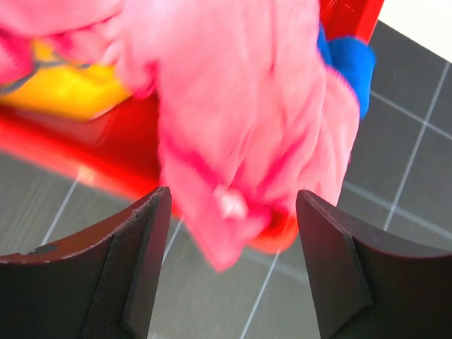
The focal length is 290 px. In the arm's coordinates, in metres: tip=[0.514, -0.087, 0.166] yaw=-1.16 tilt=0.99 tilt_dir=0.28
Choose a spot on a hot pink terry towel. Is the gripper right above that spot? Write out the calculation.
Hot pink terry towel: at (239, 115)
Where the gripper would land: (217, 195)
Offset right in the picture ≈ 0.015 m
Offset up in the picture ≈ 0.057 m
Picture right, in the arm's axes = (cos(yaw), sin(yaw)) = (cos(-1.16), sin(-1.16)) = (0.399, -0.917)
Picture up, in the arm's axes = (-sin(yaw), cos(yaw)) = (0.917, 0.399)
Move = offset right × picture right + offset up × picture up = 0.015 × (0.399, -0.917) + 0.057 × (0.917, 0.399) = (0.058, 0.009) m
New position = tip + move = (0.514, -0.087) + (0.058, 0.009) = (0.572, -0.078) m
Distance to move = √(0.058² + 0.009²) = 0.059 m
Lined up (within 0.02 m)? 0.059 ≥ 0.02, so no
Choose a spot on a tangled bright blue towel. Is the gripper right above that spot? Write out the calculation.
Tangled bright blue towel: at (352, 66)
Where the gripper would land: (217, 195)
Offset right in the picture ≈ 0.108 m
Offset up in the picture ≈ 0.102 m
Picture right, in the arm's axes = (cos(yaw), sin(yaw)) = (cos(-1.16), sin(-1.16)) = (0.399, -0.917)
Picture up, in the arm's axes = (-sin(yaw), cos(yaw)) = (0.917, 0.399)
Move = offset right × picture right + offset up × picture up = 0.108 × (0.399, -0.917) + 0.102 × (0.917, 0.399) = (0.137, -0.058) m
New position = tip + move = (0.514, -0.087) + (0.137, -0.058) = (0.651, -0.145) m
Distance to move = √(0.137² + (-0.058)²) = 0.149 m
Lined up (within 0.02 m)? 0.149 ≥ 0.02, so no
